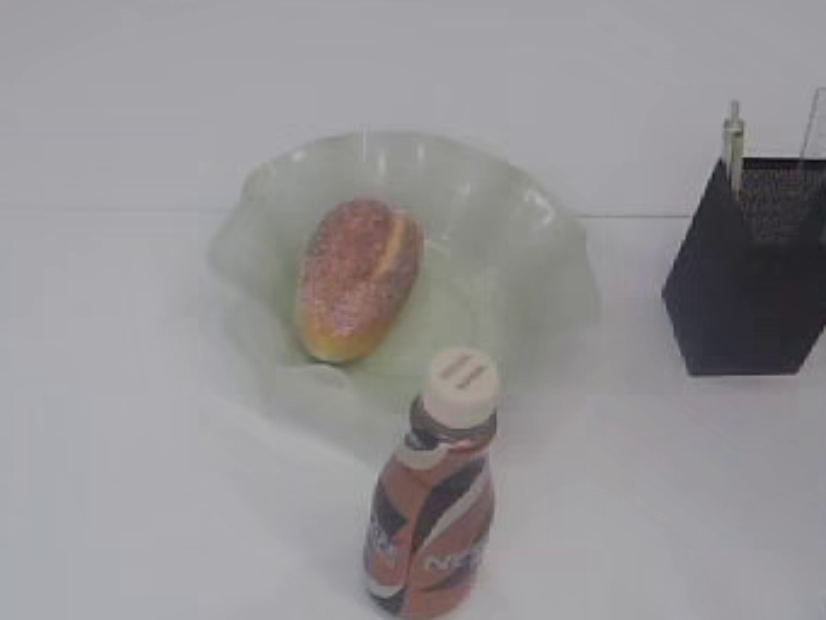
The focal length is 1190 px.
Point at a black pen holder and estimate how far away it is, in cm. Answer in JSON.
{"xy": [756, 286], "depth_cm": 65.7}
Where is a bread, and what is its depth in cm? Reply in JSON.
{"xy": [364, 250], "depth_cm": 65.9}
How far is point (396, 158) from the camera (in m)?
0.732
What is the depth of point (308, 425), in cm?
66.1
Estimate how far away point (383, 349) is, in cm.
69.6
